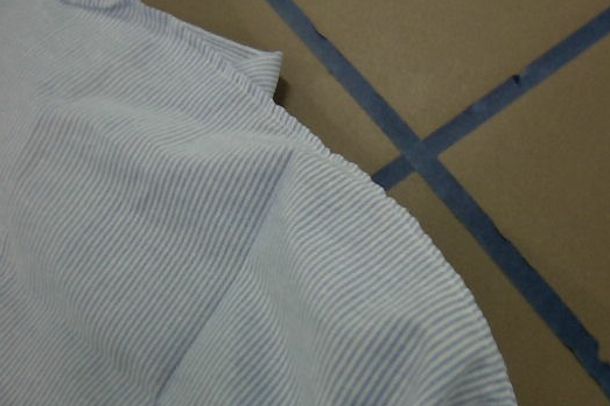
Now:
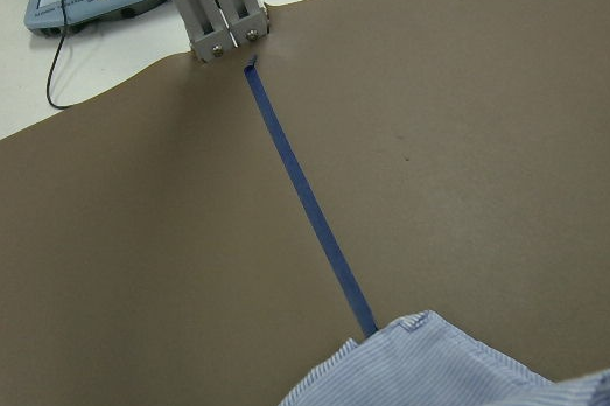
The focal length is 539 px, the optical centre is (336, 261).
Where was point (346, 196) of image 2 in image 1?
out of view
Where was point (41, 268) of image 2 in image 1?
out of view
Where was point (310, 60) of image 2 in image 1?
out of view
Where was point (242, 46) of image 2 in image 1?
out of view
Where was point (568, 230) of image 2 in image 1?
out of view
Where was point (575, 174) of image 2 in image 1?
out of view
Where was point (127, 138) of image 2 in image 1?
out of view
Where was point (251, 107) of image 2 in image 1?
out of view
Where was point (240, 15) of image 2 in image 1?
out of view
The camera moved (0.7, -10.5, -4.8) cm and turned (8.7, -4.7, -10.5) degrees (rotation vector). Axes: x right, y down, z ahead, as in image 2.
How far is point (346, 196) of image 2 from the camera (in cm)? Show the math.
Match in image 1: out of view, so can't triangulate
Estimated depth ≈ 36.8 cm
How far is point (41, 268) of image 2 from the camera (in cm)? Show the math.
Match in image 1: out of view, so can't triangulate
Estimated depth ≈ 39.6 cm
